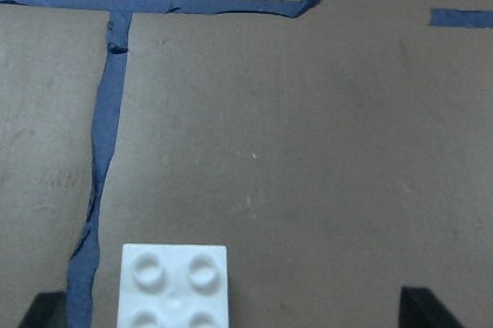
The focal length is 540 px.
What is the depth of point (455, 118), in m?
0.213
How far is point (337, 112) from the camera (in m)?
0.214
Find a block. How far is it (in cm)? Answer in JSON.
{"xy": [172, 318], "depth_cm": 15.3}
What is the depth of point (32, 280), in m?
0.179
